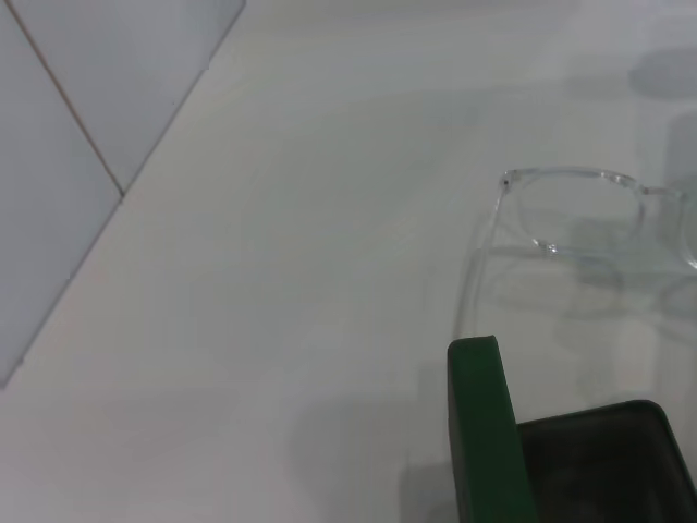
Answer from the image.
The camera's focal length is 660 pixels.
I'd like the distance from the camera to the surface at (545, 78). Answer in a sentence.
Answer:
It's about 47 cm away.
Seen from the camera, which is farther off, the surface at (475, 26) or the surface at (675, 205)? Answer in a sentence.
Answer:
It would be the surface at (475, 26).
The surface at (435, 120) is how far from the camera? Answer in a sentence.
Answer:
The depth is 46 cm.
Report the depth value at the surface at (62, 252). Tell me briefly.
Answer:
About 42 cm.
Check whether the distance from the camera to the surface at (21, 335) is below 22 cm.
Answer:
no
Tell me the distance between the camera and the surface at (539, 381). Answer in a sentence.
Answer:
I'd say 31 cm.
